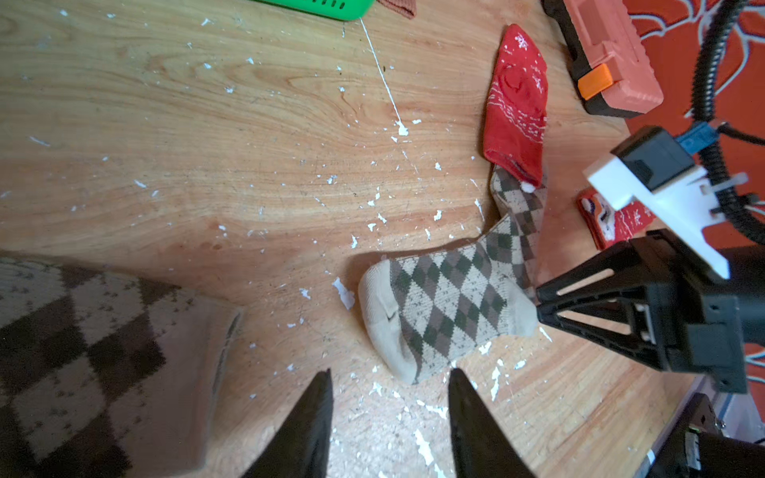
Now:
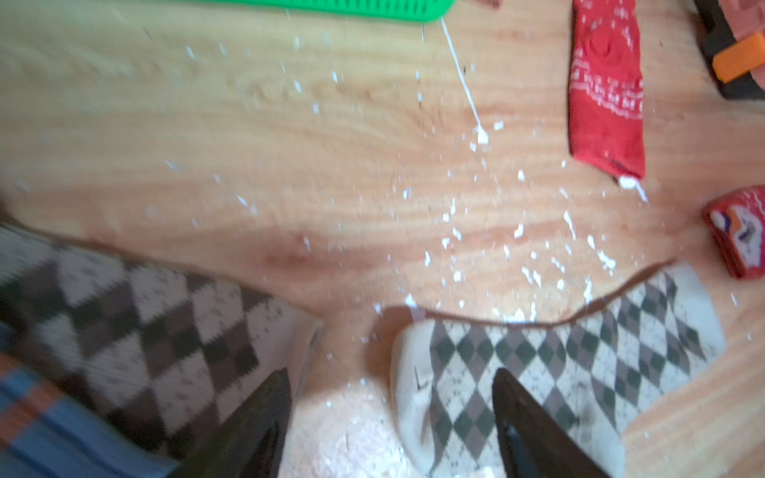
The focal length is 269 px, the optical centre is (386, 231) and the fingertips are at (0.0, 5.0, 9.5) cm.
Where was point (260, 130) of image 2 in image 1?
[161, 109]
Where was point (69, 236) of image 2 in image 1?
out of view
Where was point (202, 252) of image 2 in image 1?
[85, 242]
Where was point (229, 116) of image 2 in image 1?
[121, 90]
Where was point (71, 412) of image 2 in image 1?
out of view
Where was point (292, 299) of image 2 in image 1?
[206, 288]
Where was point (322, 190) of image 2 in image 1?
[240, 175]
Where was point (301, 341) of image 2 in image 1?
[218, 332]
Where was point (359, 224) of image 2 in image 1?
[283, 210]
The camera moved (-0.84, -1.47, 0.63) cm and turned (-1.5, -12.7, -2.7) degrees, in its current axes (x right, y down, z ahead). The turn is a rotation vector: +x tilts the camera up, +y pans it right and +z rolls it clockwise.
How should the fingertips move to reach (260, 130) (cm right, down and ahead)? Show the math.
In image 1: (161, 109)
Lens distortion: small
With the camera's turn undone = (161, 109) rotated by (1.5, 12.7, 2.7) degrees = (251, 110)
Disparity in y = 110 - 130 = -20 px
Pixels from centre = 110 - 231 = -121 px
Depth = (focal length × move down - pixels from centre × move ahead) / disparity = (269 × (-1.47) - (-121) × 0.63) / (-20) = (-395.43 - (-76.23)) / (-20) = -319.2 / (-20) = 16.0 cm
Right of the camera ≈ -7.5 cm
Down from the camera ≈ -5.6 cm
From the fingertips = (right, down, depth) - fingertips = (-7.5, -5.6, 16.0) - (0.0, 5.0, 9.5) = (-7.5, -10.6, 6.5) cm
Would closing now pinch that exact spot? no
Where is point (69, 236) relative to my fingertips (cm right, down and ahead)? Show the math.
In image 1: out of view, so can't triangulate
Depth by eye ≈ 12.8 cm
Right of the camera = (x - centre x) × depth / focal length = (69 - 386) × 12.8 / 269 = -15.1 cm
Down from the camera = (y - centre y) × depth / focal length = (236 - 231) × 12.8 / 269 = 0.2 cm
From the fingertips = (right, down, depth) - fingertips = (-15.1, 0.2, 12.8) - (0.0, 5.0, 9.5) = (-15.1, -4.8, 3.3) cm
Would closing now pinch that exact spot? no
